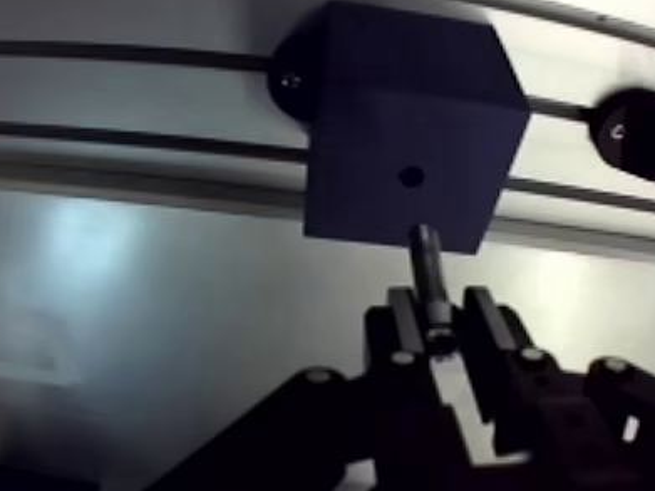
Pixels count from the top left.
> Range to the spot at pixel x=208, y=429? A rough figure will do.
50 cm from the camera.
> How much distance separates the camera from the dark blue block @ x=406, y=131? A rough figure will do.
The camera is 23 cm from the dark blue block @ x=406, y=131.
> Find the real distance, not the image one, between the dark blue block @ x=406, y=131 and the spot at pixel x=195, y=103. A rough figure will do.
Close to 12 cm.
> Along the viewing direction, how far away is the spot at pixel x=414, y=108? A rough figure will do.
About 22 cm.
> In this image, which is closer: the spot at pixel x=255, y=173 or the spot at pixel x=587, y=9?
The closer one is the spot at pixel x=587, y=9.
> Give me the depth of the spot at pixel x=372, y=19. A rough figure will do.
About 25 cm from the camera.
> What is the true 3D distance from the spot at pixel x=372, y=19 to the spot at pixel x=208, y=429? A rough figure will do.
Straight line: 37 cm.
